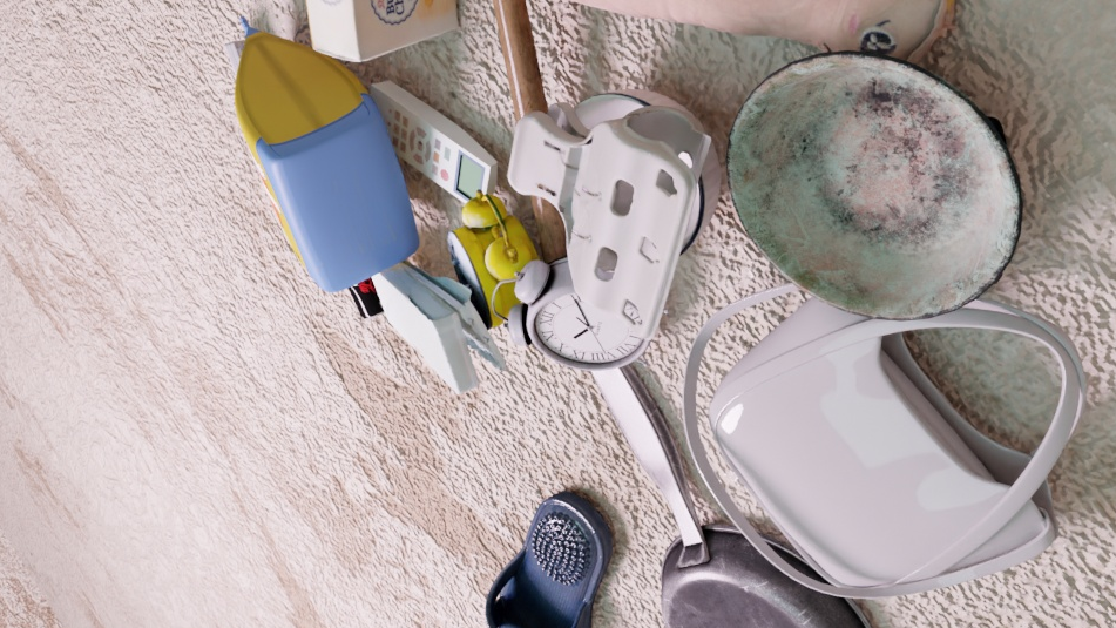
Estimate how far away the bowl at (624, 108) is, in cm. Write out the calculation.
Edges: (585, 99), (698, 237)
Real size ≈ 11.7 cm
Size in pixels = √((698 - 585)² + (237 - 99)²) = 178 px
Focal length ≈ 1080 px
Depth = focal length × real size / size in pixels = 1080 × 11.7 / 178 = 71.0 cm
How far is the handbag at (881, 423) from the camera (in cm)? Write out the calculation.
Edges: (683, 406), (1085, 406)
Real size ≈ 23.8 cm
Size in pixels = 1085 - 683 = 402 px
Depth = focal length × real size / size in pixels = 1080 × 23.8 / 402 = 63.9 cm
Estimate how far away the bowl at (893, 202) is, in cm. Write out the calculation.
Edges: (728, 185), (1021, 185)
Real size ≈ 15.7 cm
Size in pixels = 1021 - 728 = 293 px
Depth = focal length × real size / size in pixels = 1080 × 15.7 / 293 = 57.9 cm
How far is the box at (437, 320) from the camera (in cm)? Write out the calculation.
Edges: (394, 265), (475, 387)
Real size ≈ 11.9 cm
Size in pixels = √((475 - 394)² + (387 - 265)²) = 146 px
Depth = focal length × real size / size in pixels = 1080 × 11.9 / 146 = 88.0 cm
